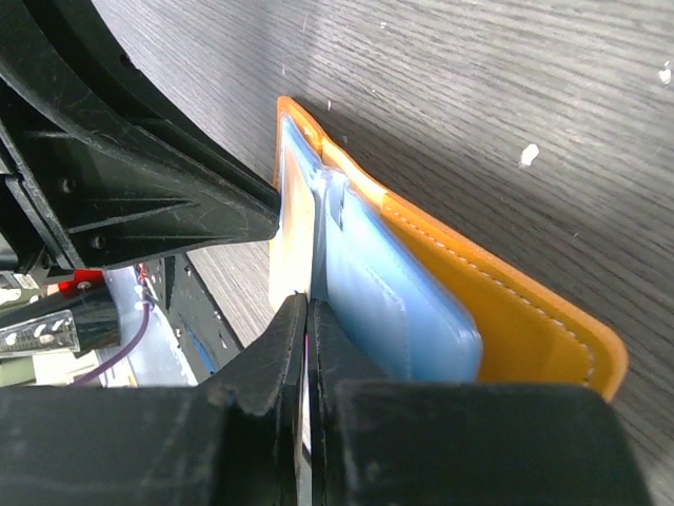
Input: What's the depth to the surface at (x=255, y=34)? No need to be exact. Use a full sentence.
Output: In camera coordinates, the surface at (x=255, y=34) has a depth of 20 cm.
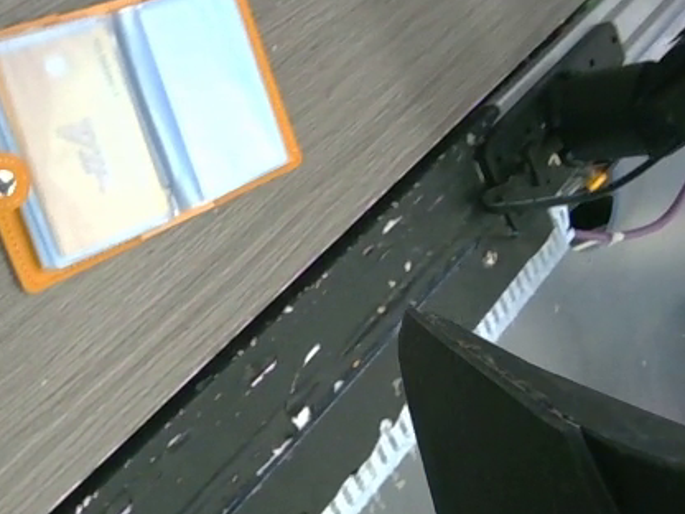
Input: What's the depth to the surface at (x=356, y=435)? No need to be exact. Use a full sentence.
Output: In camera coordinates, the surface at (x=356, y=435) has a depth of 41 cm.
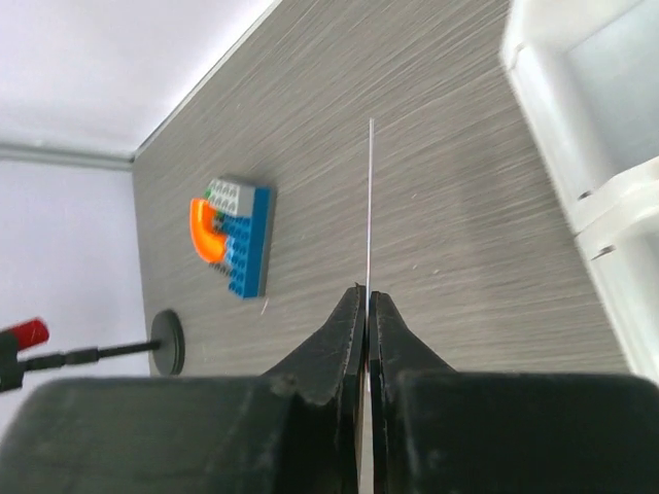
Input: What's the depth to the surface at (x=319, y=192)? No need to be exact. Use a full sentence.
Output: In camera coordinates, the surface at (x=319, y=192) has a depth of 45 cm.
